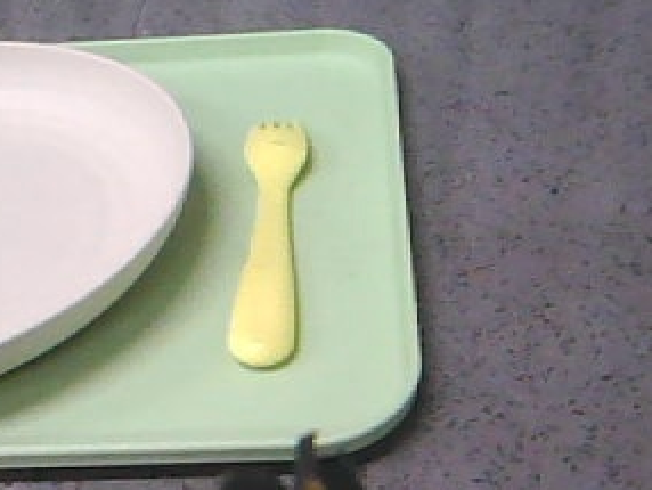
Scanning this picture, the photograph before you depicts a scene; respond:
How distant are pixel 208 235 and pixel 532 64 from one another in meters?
0.184

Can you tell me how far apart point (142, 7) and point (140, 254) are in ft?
0.882

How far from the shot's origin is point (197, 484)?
325 mm

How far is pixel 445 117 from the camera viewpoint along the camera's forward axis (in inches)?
18.99

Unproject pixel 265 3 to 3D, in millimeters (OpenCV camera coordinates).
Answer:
(-32, -127, 589)

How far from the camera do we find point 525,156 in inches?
17.87

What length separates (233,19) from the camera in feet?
1.891

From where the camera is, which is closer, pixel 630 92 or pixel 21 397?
pixel 21 397

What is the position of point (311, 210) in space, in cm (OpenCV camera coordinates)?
(-0.6, -1.3, 42.9)

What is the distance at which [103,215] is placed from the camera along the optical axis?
428 millimetres

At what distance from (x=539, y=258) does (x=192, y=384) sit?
0.433 ft

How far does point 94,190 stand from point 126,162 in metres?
0.017

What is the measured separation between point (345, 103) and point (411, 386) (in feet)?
0.629

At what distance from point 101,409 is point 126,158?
0.434 feet

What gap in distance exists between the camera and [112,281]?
355 millimetres

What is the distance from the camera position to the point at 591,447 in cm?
32.9

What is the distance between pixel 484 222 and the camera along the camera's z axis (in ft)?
1.379

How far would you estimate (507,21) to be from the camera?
21.78 inches

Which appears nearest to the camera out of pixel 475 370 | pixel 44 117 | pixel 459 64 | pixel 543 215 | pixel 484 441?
pixel 484 441

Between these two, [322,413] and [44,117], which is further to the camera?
[44,117]

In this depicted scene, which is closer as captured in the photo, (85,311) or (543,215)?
(85,311)

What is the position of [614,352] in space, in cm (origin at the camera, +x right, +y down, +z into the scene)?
(9.1, 3.4, 36.0)

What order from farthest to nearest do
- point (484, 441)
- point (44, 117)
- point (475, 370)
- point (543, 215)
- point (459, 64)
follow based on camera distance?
point (459, 64) > point (44, 117) > point (543, 215) > point (475, 370) > point (484, 441)
